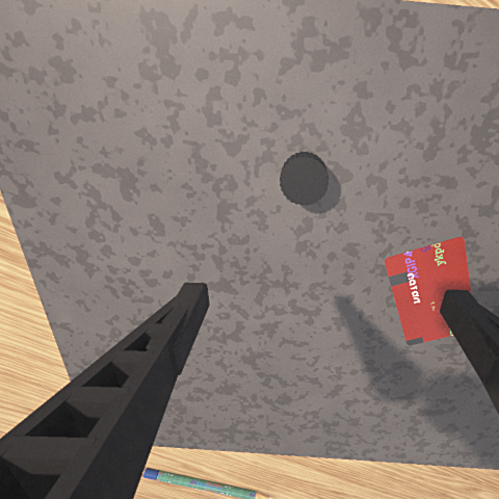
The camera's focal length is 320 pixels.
### wrist view, fingers at the pen, up or down?
down

### Which is closer to the hand's fingertips, the cap or the card?
the cap

### Which is closer to the end-of-arm tool, point <115, 130> or point <177, 424>?
point <115, 130>

### What's the sideways correction so the jaws line up with the pen?
left: 11.6cm

### What's the fingertip-to-target distance if the target is point <168, 93>?
14.9cm

### Estimate the distance from the camera to the pen.
35.1cm

